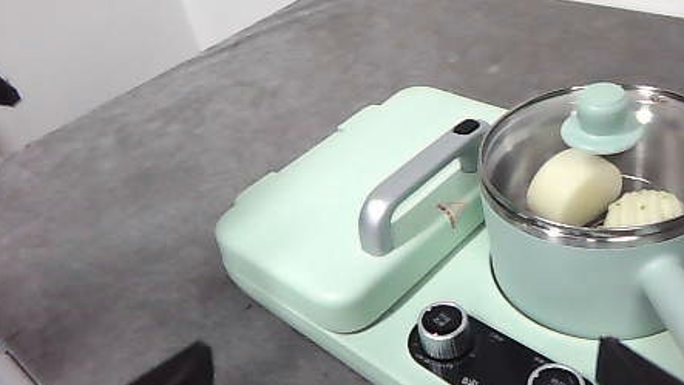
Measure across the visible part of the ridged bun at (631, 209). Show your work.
Real span ≈ 4.4 cm
Edges: (606, 215), (678, 199)
Span in pixels = √((678 - 606)² + (215 - 199)²) = 74 px
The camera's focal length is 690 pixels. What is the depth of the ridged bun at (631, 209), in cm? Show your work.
Distance = focal length × real span / span in pixels = 690 × 4.4 / 74 = 41.0 cm
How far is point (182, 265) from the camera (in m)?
0.653
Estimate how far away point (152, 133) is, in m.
0.861
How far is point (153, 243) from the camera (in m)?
0.686
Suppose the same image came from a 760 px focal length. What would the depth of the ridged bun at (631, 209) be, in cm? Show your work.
Distance = focal length × real span / span in pixels = 760 × 4.4 / 74 = 45.2 cm
